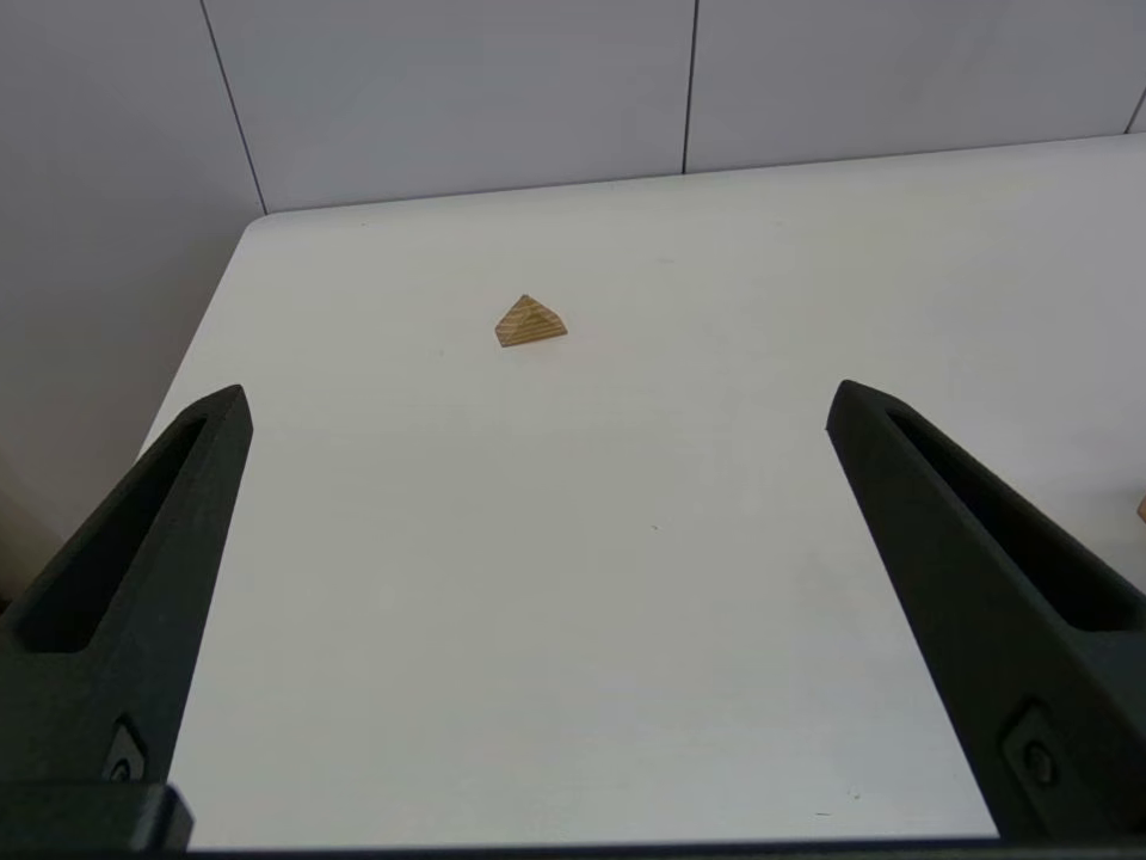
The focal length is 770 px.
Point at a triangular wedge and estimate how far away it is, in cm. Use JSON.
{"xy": [530, 323], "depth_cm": 54.6}
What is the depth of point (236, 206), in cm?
71.9
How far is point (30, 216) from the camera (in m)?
0.724
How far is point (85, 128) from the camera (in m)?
0.668
